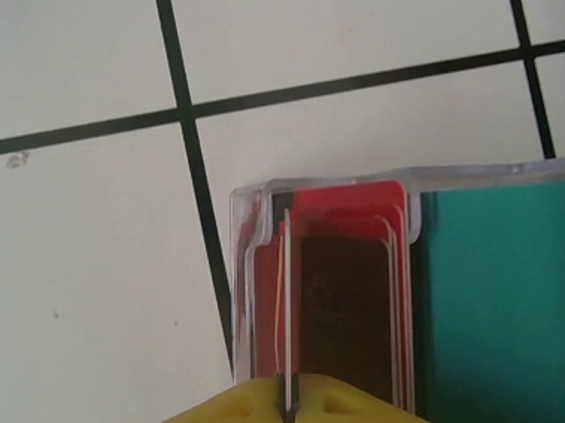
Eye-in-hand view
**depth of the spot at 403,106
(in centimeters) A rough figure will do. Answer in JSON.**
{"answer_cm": 16}

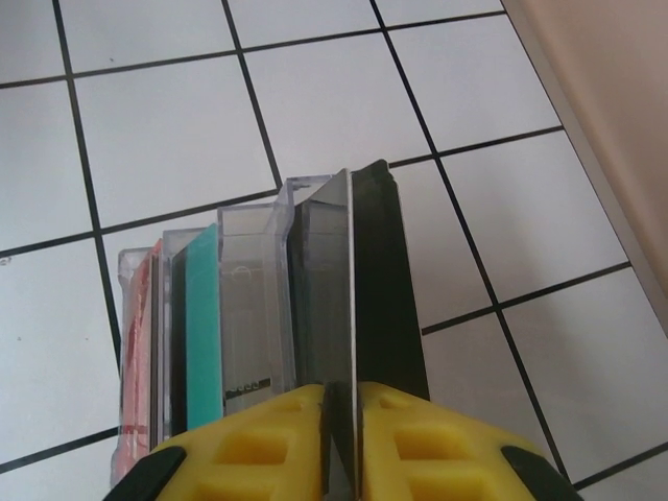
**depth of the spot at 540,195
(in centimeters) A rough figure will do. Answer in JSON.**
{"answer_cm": 26}

